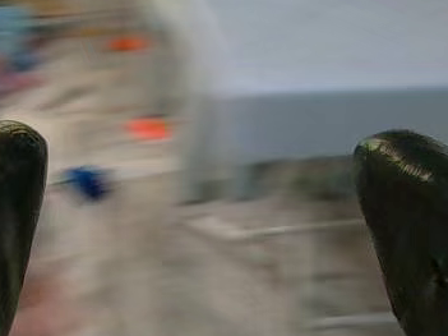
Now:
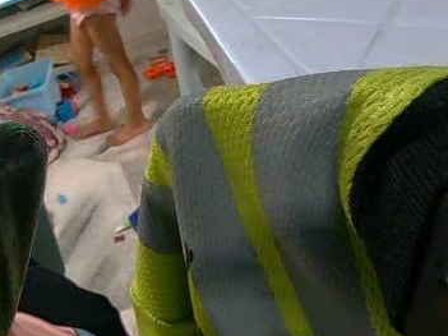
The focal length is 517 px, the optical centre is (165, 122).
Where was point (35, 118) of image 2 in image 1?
out of view
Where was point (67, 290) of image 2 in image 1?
out of view
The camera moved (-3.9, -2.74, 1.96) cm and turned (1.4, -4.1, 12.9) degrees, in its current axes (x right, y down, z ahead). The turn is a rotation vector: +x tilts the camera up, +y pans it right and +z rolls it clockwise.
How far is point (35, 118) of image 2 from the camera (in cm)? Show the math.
In image 1: out of view, so can't triangulate
Depth by eye ~ 174.8 cm
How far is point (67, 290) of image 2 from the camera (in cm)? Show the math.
In image 1: out of view, so can't triangulate
Depth by eye ~ 39.3 cm
